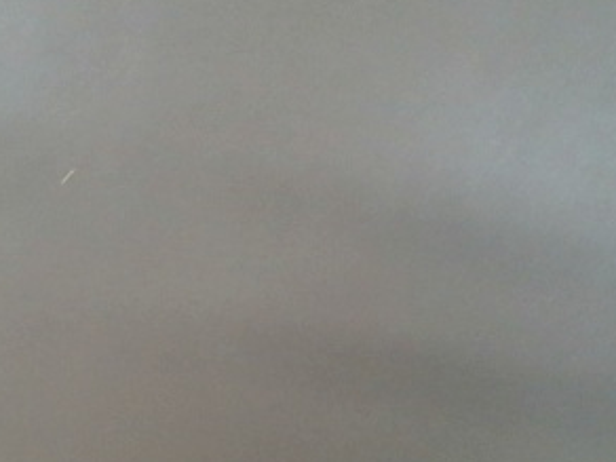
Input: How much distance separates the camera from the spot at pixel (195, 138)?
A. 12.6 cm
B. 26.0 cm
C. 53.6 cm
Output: C.
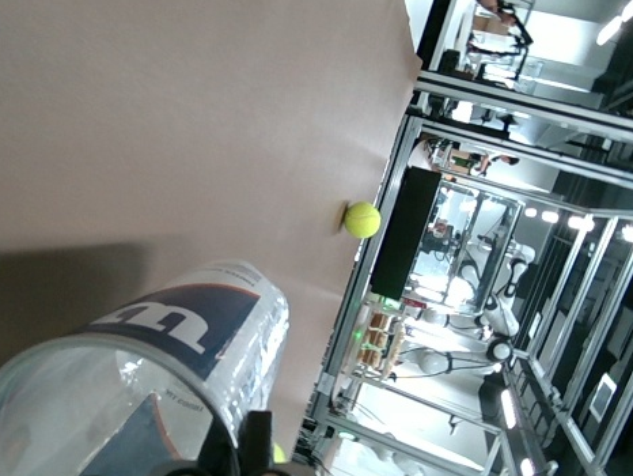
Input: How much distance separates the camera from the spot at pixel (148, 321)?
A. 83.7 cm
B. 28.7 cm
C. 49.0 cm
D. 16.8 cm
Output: D.
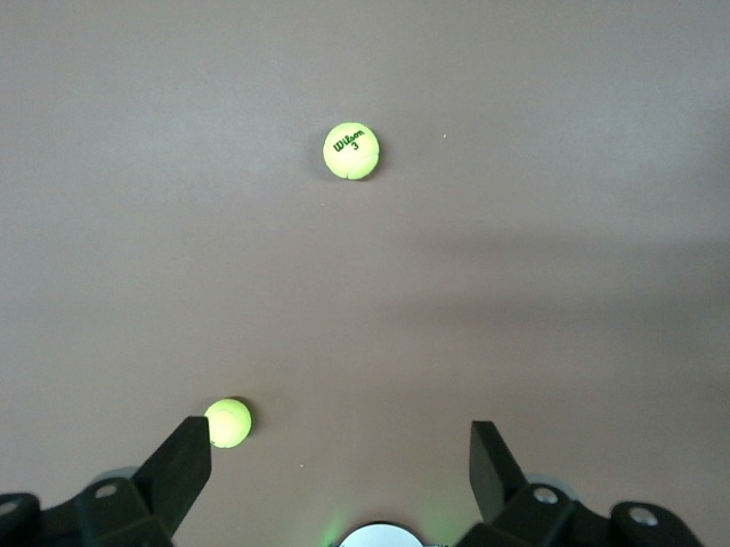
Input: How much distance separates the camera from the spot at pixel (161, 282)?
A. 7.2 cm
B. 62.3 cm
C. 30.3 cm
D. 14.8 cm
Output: B.
